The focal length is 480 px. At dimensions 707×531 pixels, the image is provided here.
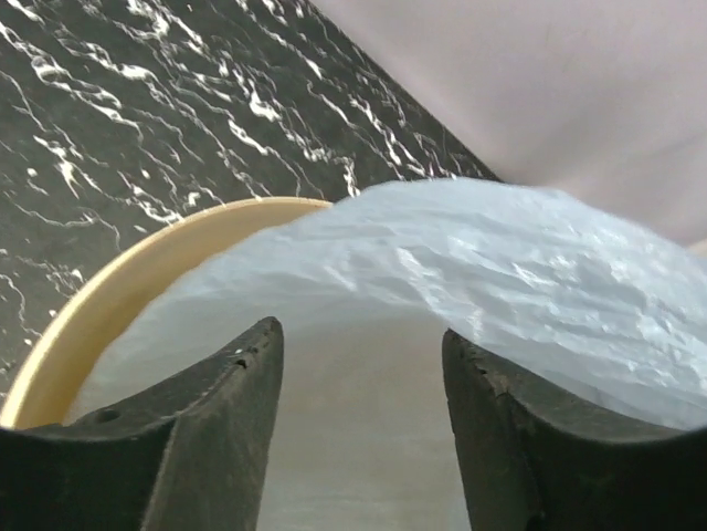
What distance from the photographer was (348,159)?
0.615m

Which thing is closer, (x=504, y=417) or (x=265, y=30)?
(x=504, y=417)

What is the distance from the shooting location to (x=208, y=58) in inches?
22.02

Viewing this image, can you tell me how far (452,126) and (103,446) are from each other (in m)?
0.781

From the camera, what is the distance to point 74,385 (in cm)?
16.9

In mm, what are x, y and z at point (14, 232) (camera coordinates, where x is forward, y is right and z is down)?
(383, -268, -26)

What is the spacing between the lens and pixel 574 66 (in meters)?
0.658

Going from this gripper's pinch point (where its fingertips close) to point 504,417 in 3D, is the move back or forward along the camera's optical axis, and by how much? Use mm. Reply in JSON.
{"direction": "back", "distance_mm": 70}

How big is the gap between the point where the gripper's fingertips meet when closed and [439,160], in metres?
0.609

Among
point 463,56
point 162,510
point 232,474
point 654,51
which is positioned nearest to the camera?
point 162,510

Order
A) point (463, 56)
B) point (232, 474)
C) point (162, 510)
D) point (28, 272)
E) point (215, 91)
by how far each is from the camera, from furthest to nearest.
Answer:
point (463, 56), point (215, 91), point (28, 272), point (232, 474), point (162, 510)

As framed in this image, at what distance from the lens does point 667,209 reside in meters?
0.754

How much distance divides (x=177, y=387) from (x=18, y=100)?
459 millimetres

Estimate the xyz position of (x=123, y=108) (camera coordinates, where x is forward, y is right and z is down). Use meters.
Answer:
(0.477, -0.226, -0.154)

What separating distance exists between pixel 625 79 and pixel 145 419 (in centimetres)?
75.7

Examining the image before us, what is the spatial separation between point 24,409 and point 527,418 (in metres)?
0.147

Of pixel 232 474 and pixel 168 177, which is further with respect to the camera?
pixel 168 177

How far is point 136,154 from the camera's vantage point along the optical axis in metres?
0.465

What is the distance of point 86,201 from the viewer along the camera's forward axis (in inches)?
16.63

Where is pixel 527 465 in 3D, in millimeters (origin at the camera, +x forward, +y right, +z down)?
(66, 25, 28)

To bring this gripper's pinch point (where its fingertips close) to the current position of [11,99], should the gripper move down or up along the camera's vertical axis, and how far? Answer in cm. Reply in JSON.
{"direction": "up", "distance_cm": 16.5}

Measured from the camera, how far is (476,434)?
0.096 metres

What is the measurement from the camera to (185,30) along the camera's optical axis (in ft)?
1.830

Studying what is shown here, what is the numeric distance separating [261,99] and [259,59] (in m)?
0.064

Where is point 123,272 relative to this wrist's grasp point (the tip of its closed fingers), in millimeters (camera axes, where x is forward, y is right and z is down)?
(29, -87, -17)

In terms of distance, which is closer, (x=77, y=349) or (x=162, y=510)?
(x=162, y=510)

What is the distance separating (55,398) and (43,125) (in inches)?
14.30
